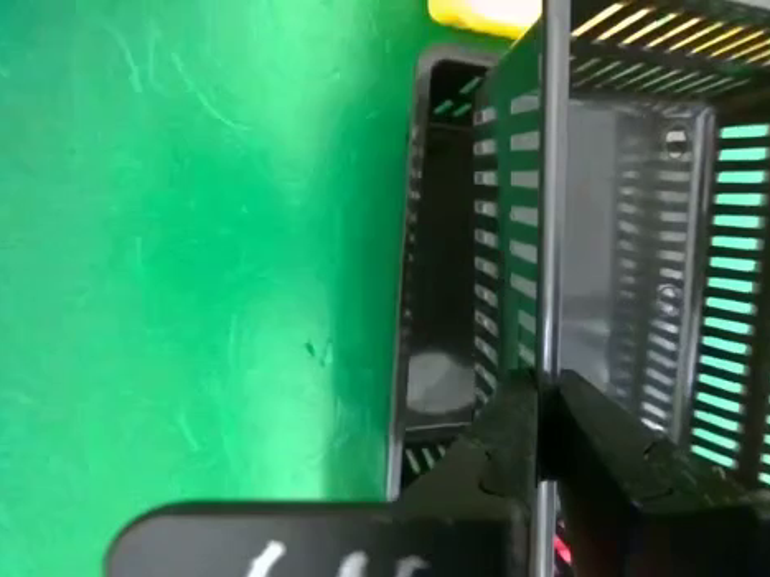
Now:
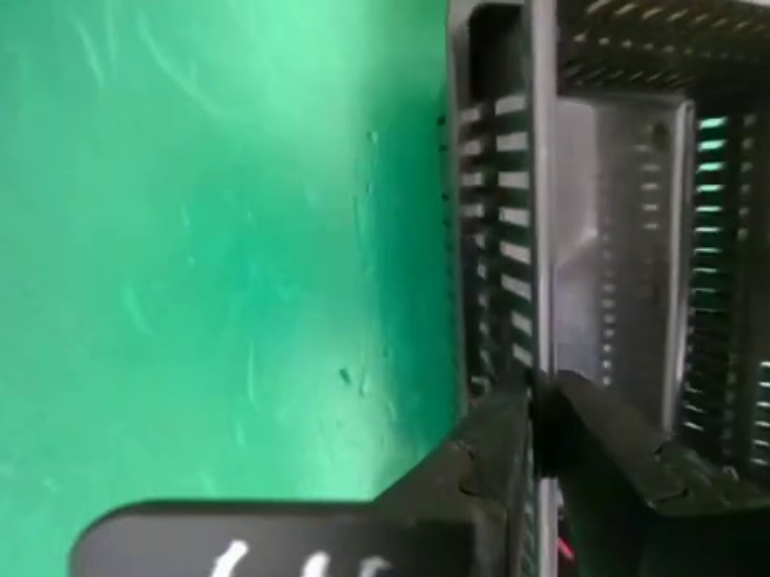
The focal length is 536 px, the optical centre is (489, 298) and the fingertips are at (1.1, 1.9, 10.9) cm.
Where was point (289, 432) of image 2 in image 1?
[258, 392]
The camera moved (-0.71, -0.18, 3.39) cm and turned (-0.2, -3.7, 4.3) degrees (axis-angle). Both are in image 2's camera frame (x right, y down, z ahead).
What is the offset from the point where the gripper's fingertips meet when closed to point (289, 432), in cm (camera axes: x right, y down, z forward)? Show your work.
In image 1: (258, 392)
Lens distortion: small
Without the rotation = (258, 392) rotated by (0.2, 3.7, -4.3) degrees = (305, 403)
Disparity in y = 403 - 432 = -29 px
Pixels from centre = 403 - 298 = 105 px
Depth = (focal length * move down - pixels from centre * move ahead) / disparity = (536 * (-0.18) - 105 * 3.39) / (-29) = (-96.48 - 355.95) / (-29) = -452.43 / (-29) = 15.6 cm
Right of the camera = (x - centre x) * depth / focal length = (289 - 489) * 15.6 / 536 = -5.8 cm
Down from the camera = (y - centre y) * depth / focal length = (432 - 298) * 15.6 / 536 = 3.9 cm
From the fingertips = (right, down, depth) - fingertips = (-5.8, 3.9, 15.6) - (1.1, 1.9, 10.9) = (-6.9, 2.0, 4.7) cm
Would the fingertips close on that exact spot? no
